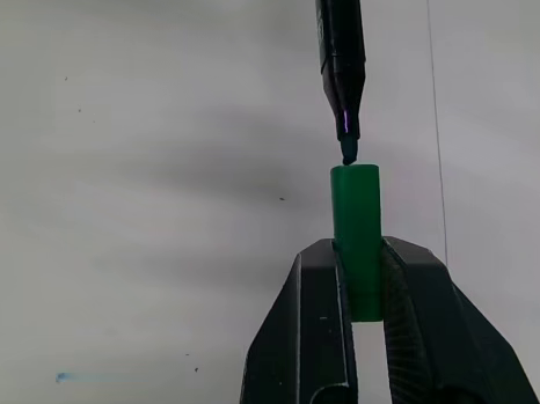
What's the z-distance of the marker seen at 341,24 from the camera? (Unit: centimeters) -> Approximately 11.3 centimeters.
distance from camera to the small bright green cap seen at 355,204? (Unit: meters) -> Maybe 0.096 meters.
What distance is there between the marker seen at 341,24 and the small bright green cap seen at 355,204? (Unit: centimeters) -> Around 4.9 centimeters, point to point.
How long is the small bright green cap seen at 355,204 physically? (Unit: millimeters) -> 33 millimeters.
